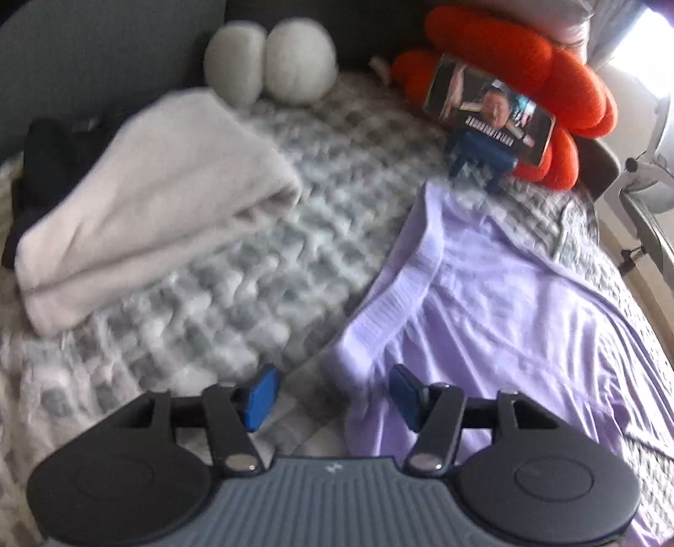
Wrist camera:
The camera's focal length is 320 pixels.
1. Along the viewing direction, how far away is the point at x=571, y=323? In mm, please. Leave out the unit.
231
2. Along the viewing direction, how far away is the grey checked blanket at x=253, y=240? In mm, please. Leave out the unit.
208
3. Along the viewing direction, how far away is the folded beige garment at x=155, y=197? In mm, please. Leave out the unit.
149
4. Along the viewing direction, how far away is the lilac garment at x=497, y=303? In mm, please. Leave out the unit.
225
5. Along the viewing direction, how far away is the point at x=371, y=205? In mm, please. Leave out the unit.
260
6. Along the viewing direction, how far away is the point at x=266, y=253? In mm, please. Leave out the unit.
205
